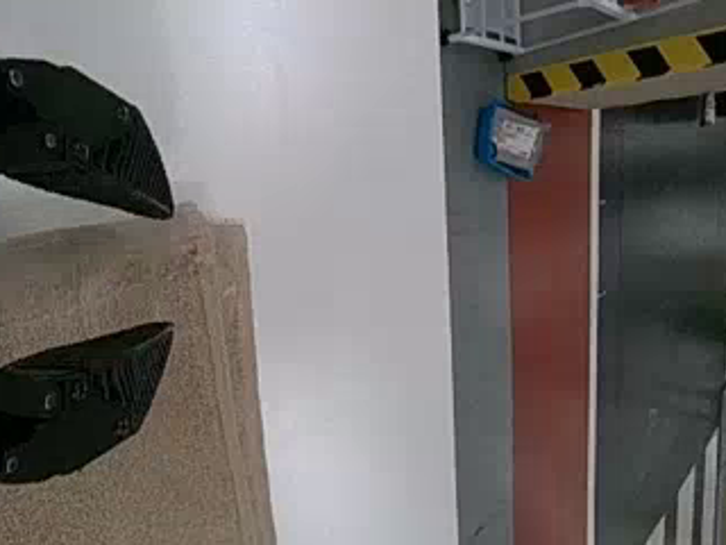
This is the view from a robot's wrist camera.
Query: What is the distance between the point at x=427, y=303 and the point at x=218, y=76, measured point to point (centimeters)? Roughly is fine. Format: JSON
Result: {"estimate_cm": 22}
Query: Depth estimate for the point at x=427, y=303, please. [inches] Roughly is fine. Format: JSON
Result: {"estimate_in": 15}
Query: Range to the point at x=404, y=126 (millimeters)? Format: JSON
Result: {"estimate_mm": 357}
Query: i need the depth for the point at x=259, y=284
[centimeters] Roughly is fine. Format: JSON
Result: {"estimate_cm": 29}
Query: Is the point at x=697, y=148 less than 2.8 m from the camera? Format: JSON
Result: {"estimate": false}
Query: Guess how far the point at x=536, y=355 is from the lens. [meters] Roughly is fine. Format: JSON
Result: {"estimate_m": 2.31}
